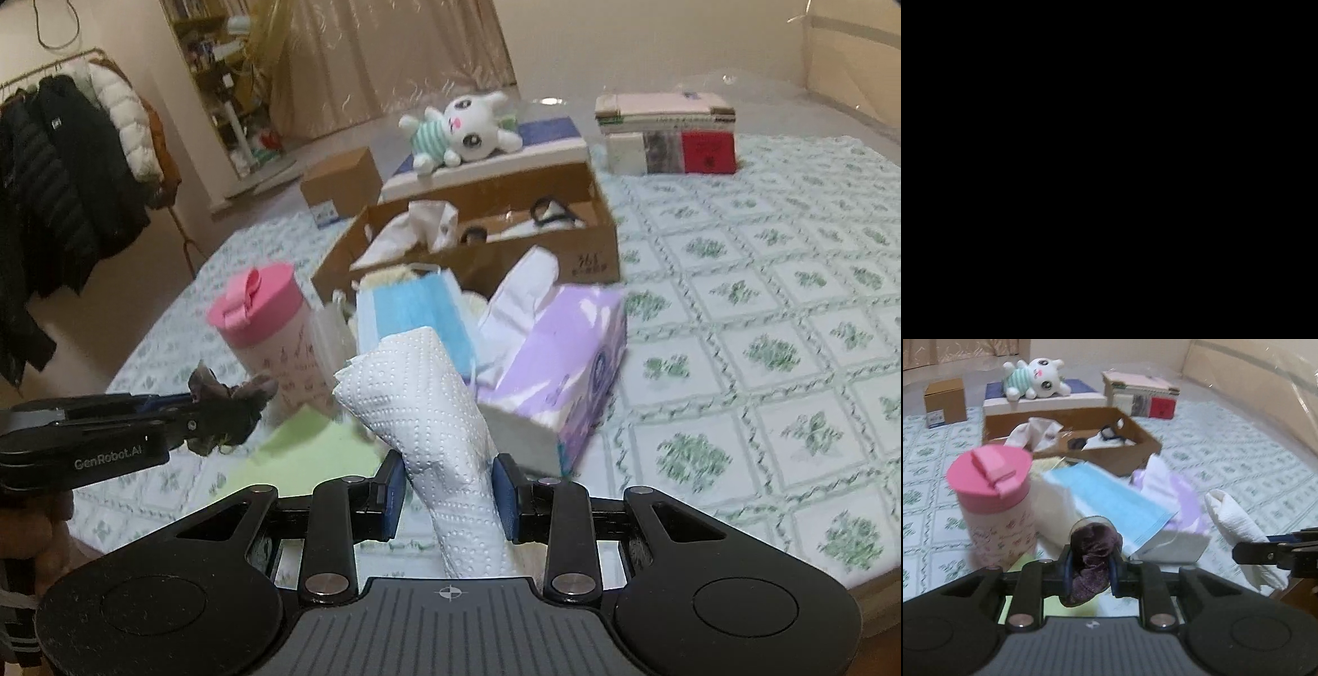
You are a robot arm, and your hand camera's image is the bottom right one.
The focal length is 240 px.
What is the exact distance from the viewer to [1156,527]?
27.5 cm

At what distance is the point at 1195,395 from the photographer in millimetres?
1159

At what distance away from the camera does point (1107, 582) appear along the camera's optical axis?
0.136 meters

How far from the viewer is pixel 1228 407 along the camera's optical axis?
1115 mm

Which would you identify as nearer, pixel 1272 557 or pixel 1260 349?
pixel 1272 557

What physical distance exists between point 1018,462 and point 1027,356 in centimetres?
143.0

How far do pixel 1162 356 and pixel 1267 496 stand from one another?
1520 millimetres

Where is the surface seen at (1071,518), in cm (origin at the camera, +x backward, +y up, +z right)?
(-26.2, -1.2, -4.3)

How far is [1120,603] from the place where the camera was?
0.274 metres

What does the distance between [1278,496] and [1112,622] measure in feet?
2.091

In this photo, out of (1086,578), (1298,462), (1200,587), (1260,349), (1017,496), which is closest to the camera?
(1200,587)

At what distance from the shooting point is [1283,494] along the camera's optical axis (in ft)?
1.775

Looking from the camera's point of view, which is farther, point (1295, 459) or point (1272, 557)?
point (1295, 459)

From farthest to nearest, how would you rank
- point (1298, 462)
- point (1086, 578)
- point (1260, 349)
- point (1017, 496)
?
point (1260, 349)
point (1298, 462)
point (1017, 496)
point (1086, 578)

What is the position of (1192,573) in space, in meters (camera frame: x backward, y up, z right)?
(-0.093, -0.027, 0.034)

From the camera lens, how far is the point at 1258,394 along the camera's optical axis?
3.935 feet

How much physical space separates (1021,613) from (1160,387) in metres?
0.789

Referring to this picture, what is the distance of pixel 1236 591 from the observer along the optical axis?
0.075 metres

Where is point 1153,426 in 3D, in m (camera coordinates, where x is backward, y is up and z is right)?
(-0.682, 0.237, 0.129)

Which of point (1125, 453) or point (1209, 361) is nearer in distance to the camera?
point (1125, 453)

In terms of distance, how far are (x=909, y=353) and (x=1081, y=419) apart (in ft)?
6.583

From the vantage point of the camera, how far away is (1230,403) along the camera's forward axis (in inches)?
48.14

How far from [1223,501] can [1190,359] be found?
6.272 ft
